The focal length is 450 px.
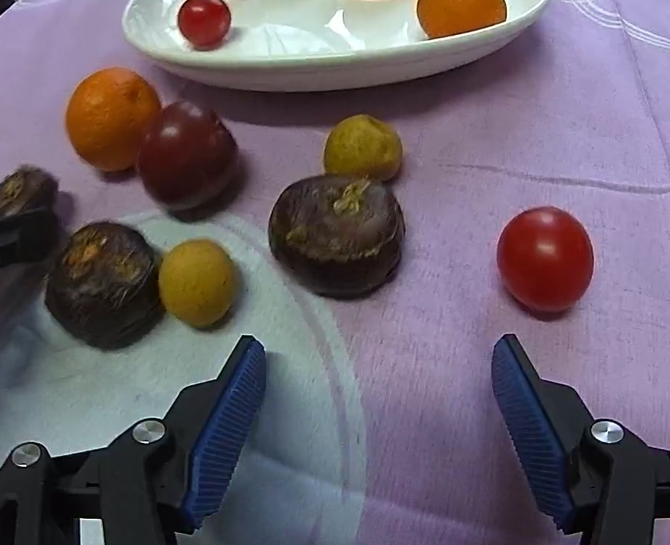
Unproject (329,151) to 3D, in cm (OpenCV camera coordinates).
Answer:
(-0.2, -4.2, 15.3)

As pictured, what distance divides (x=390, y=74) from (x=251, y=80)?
0.055 meters

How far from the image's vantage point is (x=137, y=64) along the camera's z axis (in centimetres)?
23.6

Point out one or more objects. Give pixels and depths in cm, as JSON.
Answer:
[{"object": "red tomato", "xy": [544, 260], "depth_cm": 11.4}]

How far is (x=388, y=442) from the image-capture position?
0.373 ft

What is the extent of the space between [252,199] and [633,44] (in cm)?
23.3

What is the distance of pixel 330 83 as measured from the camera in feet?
0.539

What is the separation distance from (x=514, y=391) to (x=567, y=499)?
0.117 ft

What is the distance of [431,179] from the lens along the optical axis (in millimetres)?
160

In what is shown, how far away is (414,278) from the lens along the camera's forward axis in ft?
0.457

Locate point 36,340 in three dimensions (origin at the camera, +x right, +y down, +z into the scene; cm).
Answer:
(-11.3, 2.8, 14.1)

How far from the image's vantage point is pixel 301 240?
126 millimetres

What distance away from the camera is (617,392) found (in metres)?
0.109

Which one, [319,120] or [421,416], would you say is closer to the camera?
[421,416]

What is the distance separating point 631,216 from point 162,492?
168 mm

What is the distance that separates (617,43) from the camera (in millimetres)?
198

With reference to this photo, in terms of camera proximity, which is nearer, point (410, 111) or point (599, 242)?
point (599, 242)

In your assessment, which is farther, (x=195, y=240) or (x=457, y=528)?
(x=195, y=240)
